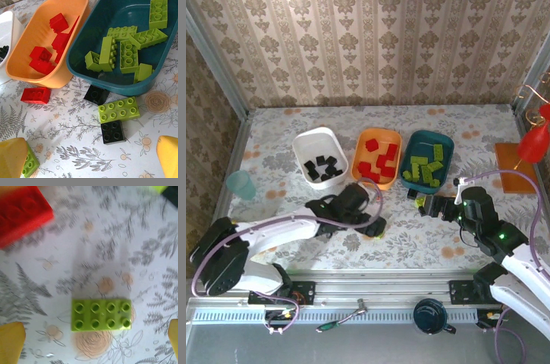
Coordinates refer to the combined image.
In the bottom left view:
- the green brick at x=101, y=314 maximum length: 63 millimeters
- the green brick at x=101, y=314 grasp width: 32 millimeters
